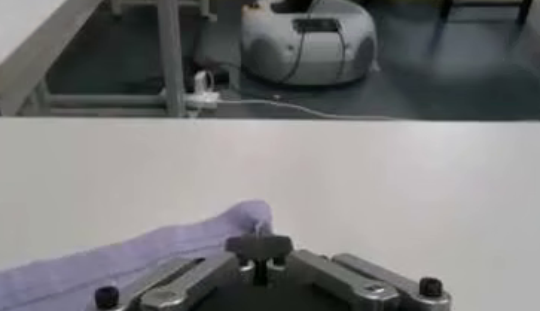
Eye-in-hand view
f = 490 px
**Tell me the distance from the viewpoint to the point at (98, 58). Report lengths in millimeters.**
Approximately 2278 mm.

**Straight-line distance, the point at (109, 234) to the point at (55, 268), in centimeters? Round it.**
Looks like 3 cm.

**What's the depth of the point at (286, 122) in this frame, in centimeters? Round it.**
It's roughly 32 cm from the lens.

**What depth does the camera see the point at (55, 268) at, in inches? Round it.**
Estimated at 8 in.

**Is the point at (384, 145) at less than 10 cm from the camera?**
No

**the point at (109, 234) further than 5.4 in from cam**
Yes

